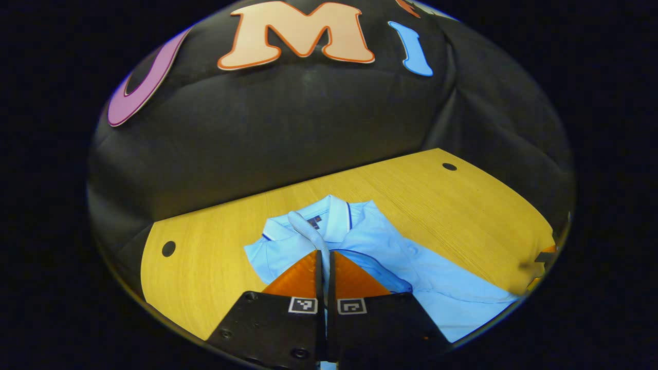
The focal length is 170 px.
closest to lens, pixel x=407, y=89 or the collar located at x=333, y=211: collar located at x=333, y=211
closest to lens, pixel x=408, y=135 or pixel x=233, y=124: pixel x=233, y=124
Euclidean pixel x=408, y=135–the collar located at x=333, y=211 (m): 0.368
